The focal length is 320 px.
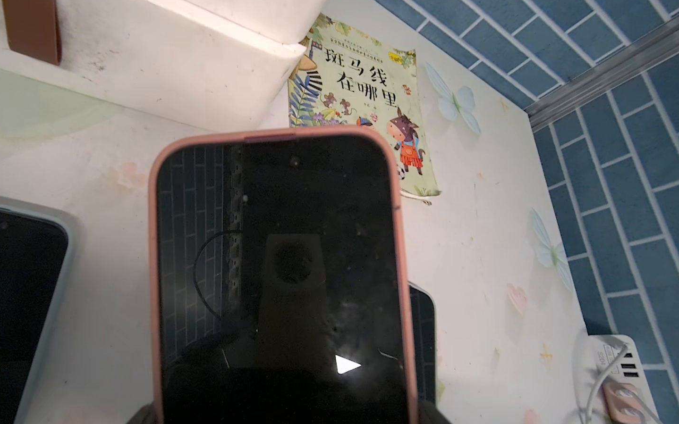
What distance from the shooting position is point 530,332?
1.304 feet

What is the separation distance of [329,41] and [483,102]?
0.30 metres

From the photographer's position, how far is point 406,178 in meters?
0.35

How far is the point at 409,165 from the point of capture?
35.6 cm

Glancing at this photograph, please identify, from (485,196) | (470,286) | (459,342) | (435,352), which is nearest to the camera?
(435,352)

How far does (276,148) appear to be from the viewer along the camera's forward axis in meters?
0.09

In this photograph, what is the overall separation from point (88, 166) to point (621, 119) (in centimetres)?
70.4

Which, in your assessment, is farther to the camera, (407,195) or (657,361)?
(657,361)

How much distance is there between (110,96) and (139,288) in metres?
0.11

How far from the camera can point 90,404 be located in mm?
128

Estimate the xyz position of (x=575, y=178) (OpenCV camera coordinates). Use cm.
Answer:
(37.7, -4.8, 60.1)

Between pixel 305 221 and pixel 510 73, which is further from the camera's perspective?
pixel 510 73

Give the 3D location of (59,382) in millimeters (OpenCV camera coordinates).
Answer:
(-130, 74, 124)

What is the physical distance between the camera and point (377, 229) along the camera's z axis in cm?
8.8

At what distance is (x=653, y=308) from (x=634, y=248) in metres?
0.08

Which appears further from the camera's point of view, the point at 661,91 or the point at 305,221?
the point at 661,91

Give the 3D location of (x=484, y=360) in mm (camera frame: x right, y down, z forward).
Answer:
(136, 135, 328)

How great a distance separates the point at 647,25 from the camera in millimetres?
548

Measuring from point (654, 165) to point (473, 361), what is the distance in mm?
413

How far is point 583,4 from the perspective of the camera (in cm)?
51.2

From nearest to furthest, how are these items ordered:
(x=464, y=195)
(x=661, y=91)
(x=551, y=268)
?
(x=464, y=195) < (x=551, y=268) < (x=661, y=91)

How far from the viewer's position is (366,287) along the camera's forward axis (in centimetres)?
8.6

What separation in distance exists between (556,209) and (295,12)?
58.8 centimetres
